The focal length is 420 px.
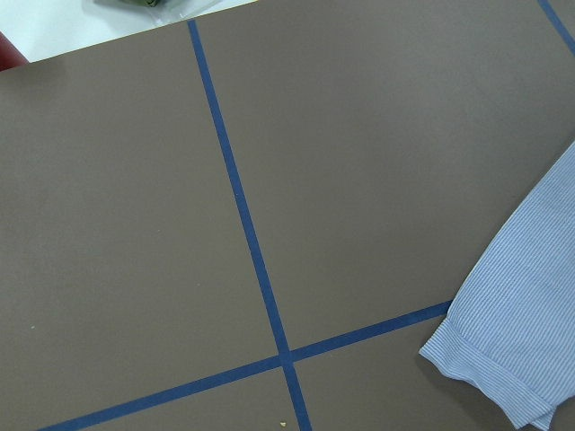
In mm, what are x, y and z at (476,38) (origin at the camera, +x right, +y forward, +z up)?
(213, 471, 204)

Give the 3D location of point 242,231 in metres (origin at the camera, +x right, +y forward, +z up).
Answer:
(-0.045, 0.409, -0.013)

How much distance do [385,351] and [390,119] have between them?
23.5 centimetres

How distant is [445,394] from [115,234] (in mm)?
337

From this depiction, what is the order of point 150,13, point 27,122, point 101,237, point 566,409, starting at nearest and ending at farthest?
1. point 566,409
2. point 101,237
3. point 27,122
4. point 150,13

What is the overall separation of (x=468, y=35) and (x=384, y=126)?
15.4 cm

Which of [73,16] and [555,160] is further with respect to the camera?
[73,16]

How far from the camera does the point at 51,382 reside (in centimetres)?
37.1

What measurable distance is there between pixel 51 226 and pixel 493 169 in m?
0.45

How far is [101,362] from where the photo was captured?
1.229ft

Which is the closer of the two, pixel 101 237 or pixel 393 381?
pixel 393 381

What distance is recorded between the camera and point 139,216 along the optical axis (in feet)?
1.37

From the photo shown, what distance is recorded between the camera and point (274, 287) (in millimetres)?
390

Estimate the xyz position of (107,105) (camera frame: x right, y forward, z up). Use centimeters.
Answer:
(-20.0, 46.2, 12.5)

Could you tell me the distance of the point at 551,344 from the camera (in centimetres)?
35.4

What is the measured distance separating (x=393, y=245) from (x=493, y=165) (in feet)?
0.44

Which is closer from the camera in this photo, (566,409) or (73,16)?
(566,409)

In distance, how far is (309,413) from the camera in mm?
354

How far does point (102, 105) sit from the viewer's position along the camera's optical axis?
46.2 cm

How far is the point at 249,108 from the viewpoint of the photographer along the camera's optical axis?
1.488ft

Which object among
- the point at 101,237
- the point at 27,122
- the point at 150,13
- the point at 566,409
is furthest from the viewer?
the point at 150,13

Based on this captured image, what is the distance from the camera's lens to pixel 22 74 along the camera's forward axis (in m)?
0.48

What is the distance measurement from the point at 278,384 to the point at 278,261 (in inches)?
4.29
